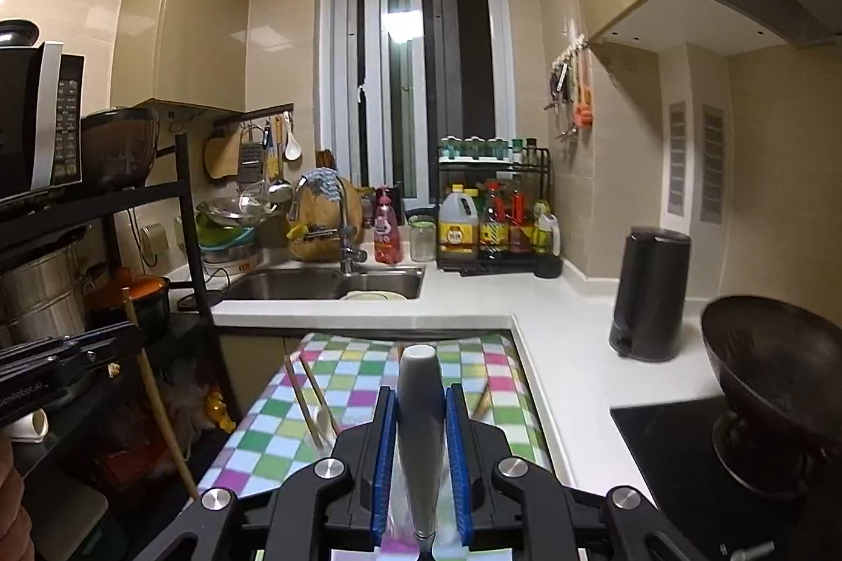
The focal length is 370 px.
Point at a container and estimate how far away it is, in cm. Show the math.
Pixel: (458, 210)
Endpoints: (458, 184), (458, 258)
Apparent size = 258 − 184 = 74 px
Physical size ≈ 25.2 cm
Depth = focal length × physical size / apparent size = 370 × 25.2 / 74 = 126.0 cm
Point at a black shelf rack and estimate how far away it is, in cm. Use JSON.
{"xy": [192, 333], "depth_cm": 84.9}
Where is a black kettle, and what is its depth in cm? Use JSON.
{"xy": [650, 297], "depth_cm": 58.2}
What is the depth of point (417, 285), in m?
1.278
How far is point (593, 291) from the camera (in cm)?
94.4
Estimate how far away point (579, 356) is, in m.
0.666
